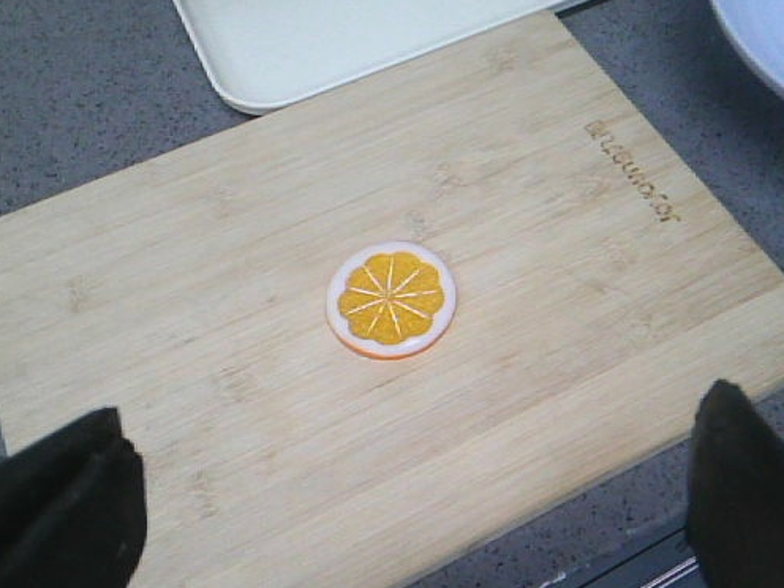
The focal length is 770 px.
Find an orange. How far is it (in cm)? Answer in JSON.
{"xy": [391, 302], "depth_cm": 33.6}
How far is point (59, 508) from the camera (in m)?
0.081
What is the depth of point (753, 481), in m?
0.089
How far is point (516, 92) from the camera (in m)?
0.397
